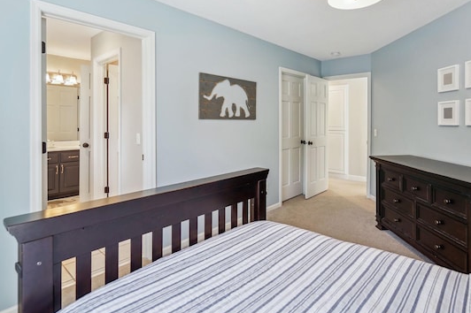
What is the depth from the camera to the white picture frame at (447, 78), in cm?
276.4
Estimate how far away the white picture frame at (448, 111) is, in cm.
277.0
